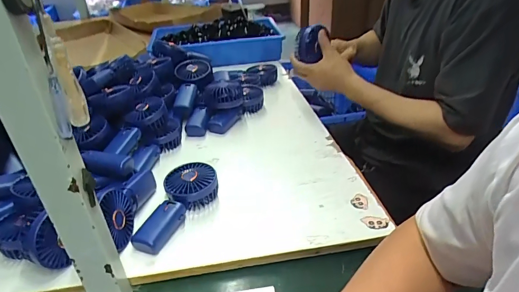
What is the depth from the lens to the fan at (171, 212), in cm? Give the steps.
Edge pixels: (131, 244), (212, 167)
Actual span across the view ≈ 17.9 cm
Span in the image = √((212 − 131)² + (244 − 167)²) = 112 px
Focal length ≈ 370 px
Depth = focal length × actual span ÷ span in the image = 370 × 17.9 ÷ 112 = 59.1 cm
